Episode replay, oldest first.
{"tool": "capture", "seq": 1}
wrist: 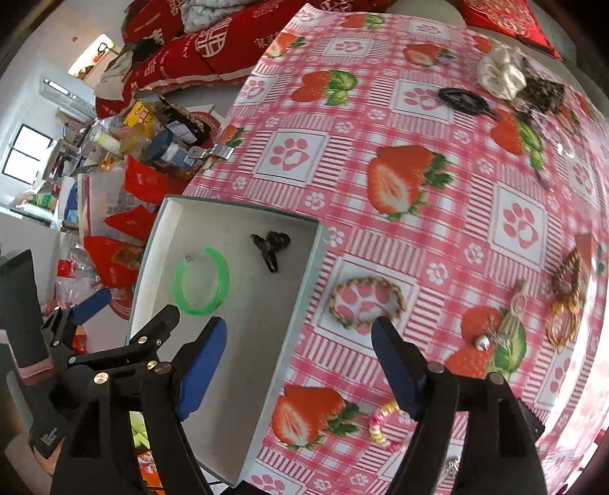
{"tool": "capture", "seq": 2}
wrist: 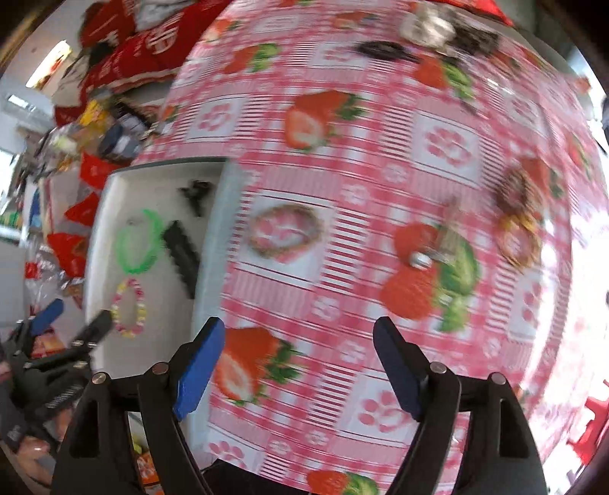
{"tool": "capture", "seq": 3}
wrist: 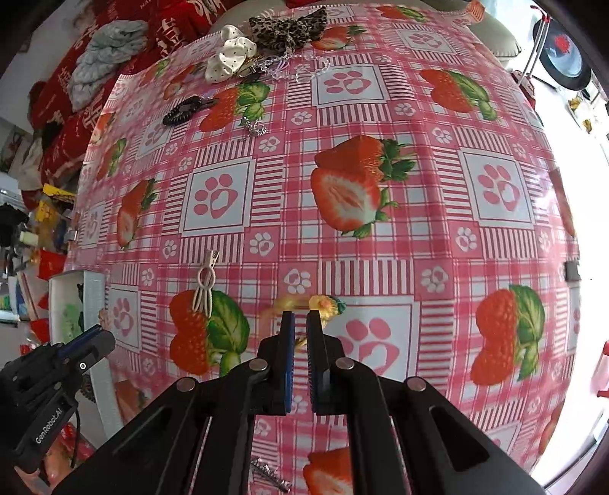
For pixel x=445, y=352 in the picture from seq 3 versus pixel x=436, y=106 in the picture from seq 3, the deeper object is pixel x=436, y=106 in the picture from seq 3.
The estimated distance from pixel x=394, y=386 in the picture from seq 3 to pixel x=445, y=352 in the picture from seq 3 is 10.2 cm.
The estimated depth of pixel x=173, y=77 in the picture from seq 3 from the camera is 28.1 cm.
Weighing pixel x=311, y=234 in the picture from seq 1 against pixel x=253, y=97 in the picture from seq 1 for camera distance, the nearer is pixel x=311, y=234 in the picture from seq 1.
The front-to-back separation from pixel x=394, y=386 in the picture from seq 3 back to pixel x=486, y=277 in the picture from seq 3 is 6.9 cm.
